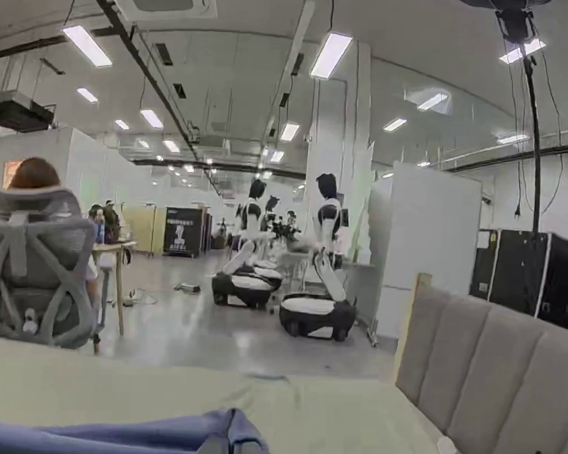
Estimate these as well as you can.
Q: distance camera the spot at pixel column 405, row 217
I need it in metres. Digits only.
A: 2.92
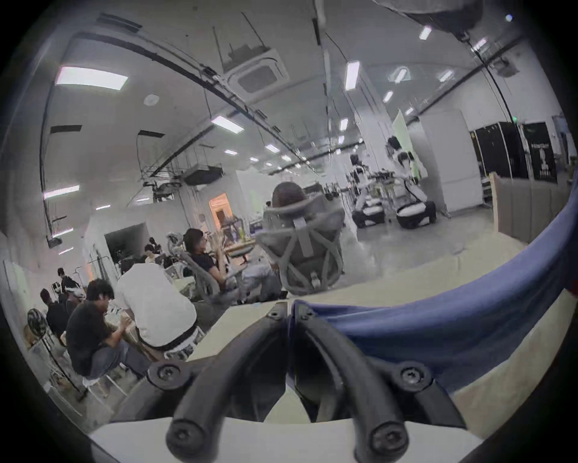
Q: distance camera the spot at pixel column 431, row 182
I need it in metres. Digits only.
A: 2.40
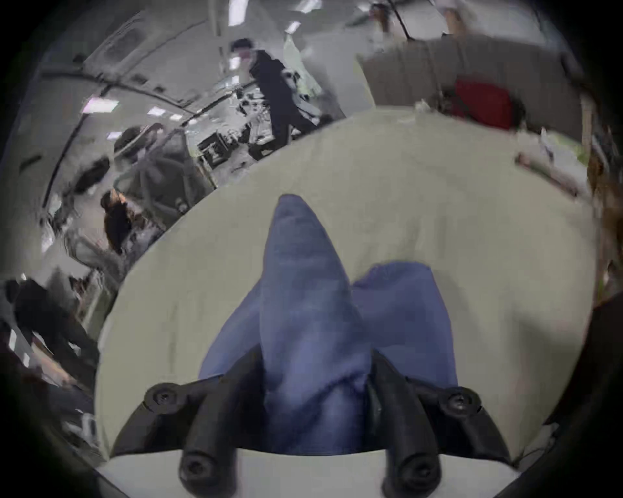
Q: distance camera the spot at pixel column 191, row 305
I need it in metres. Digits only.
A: 0.28
